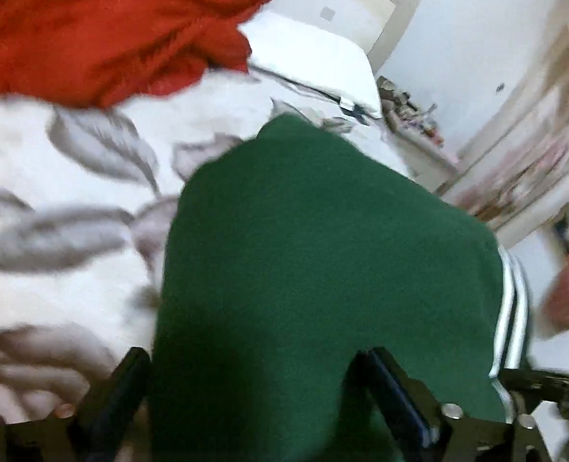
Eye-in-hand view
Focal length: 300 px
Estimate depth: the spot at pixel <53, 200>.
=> 30.2 centimetres
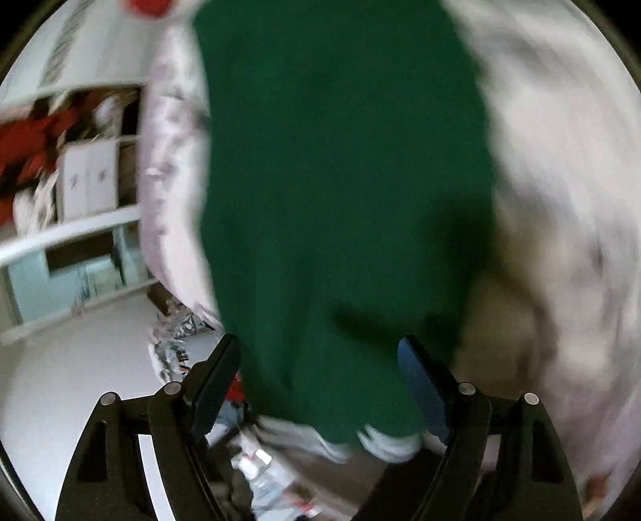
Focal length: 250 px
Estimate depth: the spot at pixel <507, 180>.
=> 9.0 centimetres
